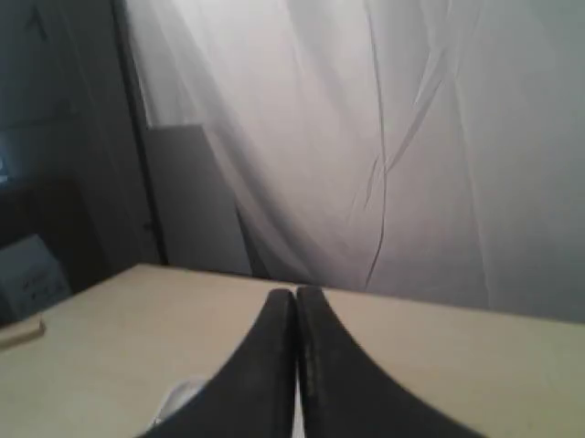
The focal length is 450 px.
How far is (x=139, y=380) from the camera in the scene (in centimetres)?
65.4

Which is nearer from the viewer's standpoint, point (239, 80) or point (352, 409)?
point (352, 409)

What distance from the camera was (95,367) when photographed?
0.712 metres

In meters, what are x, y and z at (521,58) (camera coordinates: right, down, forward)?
(0.327, -0.201, 0.645)

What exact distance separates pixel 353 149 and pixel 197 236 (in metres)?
0.684

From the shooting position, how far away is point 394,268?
2.931 feet

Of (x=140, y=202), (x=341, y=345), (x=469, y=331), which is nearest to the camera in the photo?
(x=341, y=345)

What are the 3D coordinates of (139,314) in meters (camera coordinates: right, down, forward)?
(-0.293, 0.220, 0.875)

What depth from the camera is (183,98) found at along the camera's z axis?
3.890 feet

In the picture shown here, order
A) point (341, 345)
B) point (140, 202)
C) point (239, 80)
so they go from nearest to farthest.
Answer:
point (341, 345), point (239, 80), point (140, 202)

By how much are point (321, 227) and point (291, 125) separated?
0.231 metres

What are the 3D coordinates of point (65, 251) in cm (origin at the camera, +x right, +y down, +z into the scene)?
(-99.0, 22.3, 199.1)

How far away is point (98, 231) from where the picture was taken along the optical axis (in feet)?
6.687

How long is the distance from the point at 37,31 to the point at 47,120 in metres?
0.376

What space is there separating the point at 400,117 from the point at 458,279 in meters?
0.309

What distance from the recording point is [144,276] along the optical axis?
108.1 centimetres

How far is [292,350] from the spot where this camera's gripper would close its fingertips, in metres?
0.027

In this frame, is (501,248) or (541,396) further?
(501,248)

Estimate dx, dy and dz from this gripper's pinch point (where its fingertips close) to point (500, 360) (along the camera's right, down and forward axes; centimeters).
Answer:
(25.3, 16.1, 43.2)

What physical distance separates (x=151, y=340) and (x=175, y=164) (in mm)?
676

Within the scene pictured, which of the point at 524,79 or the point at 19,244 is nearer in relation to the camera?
the point at 524,79

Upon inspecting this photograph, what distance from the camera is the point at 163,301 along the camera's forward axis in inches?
35.91

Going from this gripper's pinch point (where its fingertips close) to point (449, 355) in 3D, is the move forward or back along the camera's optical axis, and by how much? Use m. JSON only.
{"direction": "forward", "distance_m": 0.460}

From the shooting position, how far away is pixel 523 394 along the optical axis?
0.492 meters

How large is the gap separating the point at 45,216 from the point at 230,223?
1120 millimetres

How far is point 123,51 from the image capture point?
4.223 feet

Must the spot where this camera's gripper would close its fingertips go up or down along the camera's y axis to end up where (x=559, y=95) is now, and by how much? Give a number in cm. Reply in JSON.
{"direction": "up", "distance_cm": 18.0}
